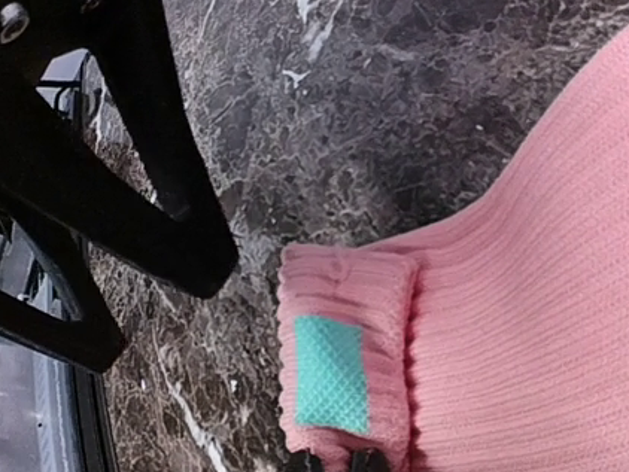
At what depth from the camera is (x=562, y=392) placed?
70mm

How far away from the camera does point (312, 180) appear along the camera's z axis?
0.15m

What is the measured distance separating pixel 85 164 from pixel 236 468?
0.10 m

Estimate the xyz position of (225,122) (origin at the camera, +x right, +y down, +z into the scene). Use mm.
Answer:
(-37, -47, 206)

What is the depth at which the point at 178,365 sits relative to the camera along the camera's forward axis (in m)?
0.18

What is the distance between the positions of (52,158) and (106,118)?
1.122 ft

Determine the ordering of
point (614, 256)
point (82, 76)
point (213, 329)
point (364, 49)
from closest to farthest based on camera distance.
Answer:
point (614, 256) < point (364, 49) < point (213, 329) < point (82, 76)

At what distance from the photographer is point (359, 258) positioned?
0.11 metres

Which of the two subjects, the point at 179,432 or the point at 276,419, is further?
the point at 179,432

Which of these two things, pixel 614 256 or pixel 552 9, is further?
pixel 552 9

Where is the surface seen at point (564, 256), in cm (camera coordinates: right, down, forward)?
(3.9, 0.4, 7.3)

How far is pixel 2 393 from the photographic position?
0.47 metres

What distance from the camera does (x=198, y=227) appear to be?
0.11 meters

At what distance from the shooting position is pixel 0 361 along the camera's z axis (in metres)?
0.52

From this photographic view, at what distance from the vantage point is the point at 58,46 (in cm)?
9.2

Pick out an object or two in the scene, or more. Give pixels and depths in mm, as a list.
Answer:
- cuff (346, 356): 96 mm

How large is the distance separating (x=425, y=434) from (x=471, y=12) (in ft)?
0.33

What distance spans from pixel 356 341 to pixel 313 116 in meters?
0.09
